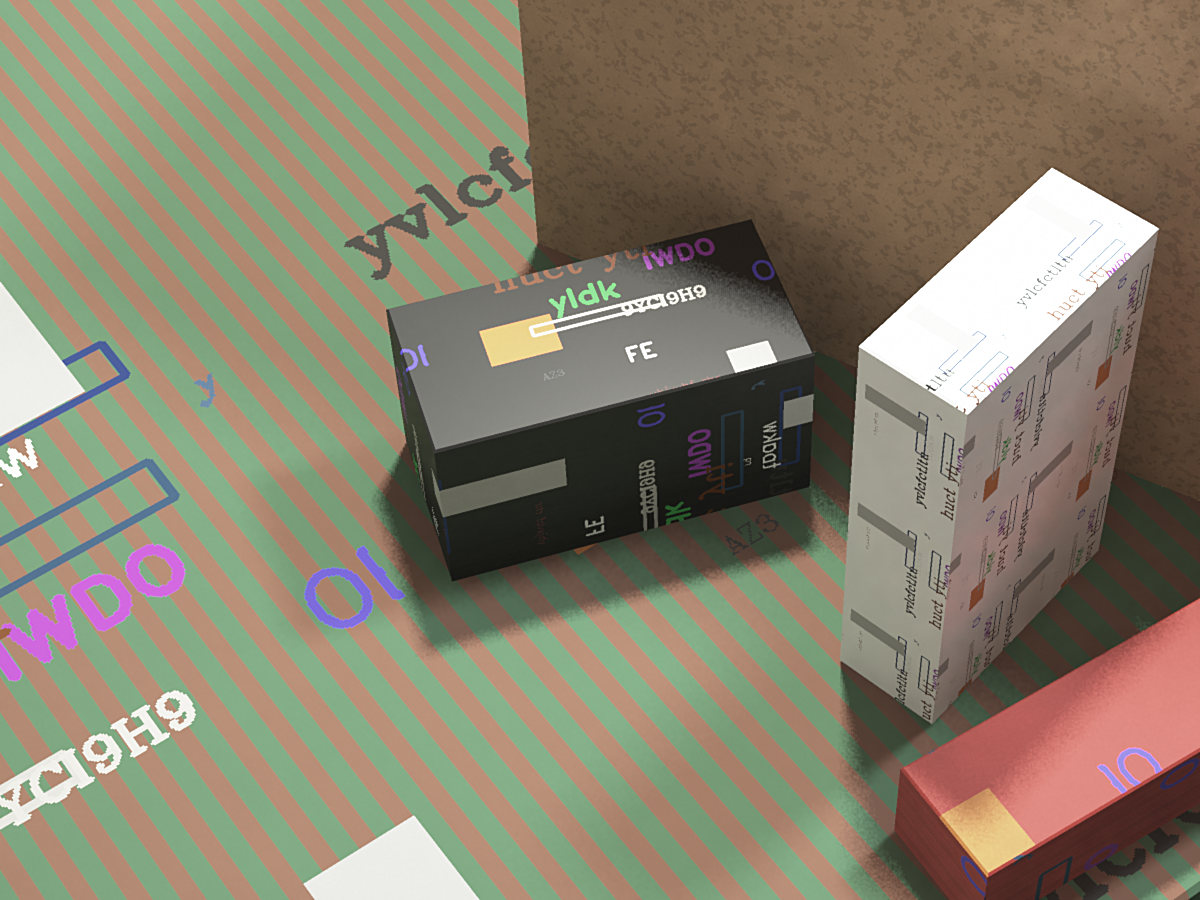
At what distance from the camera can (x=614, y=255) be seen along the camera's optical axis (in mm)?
876

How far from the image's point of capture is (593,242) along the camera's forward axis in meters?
0.960

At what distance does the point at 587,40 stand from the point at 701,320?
10.4 centimetres

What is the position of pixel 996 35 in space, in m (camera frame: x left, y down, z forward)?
(-0.118, -0.123, 0.785)

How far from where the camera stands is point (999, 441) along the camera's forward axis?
0.749 m

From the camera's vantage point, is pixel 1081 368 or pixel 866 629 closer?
pixel 1081 368

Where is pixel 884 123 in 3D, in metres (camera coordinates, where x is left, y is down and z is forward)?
(-0.090, -0.104, 0.837)

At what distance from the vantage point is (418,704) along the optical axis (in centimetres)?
85.4

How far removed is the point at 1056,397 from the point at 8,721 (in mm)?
352

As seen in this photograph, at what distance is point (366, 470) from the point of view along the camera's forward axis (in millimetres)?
914

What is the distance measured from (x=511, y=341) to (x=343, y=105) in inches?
8.29

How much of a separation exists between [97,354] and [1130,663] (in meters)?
0.386

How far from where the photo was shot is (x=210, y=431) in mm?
928

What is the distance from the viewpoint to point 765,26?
32.78 inches

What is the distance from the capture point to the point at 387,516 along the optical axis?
0.902 metres

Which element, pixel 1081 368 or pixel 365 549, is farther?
pixel 365 549

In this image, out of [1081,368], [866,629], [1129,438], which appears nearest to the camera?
[1081,368]

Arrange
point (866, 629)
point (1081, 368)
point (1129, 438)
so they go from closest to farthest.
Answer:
point (1081, 368), point (866, 629), point (1129, 438)

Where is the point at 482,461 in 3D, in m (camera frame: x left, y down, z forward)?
(0.037, 0.004, 0.838)

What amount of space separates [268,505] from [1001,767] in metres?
0.273

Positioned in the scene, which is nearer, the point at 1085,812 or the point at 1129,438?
the point at 1085,812

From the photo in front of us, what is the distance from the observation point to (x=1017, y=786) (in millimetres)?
784

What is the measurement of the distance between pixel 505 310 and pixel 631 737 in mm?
145
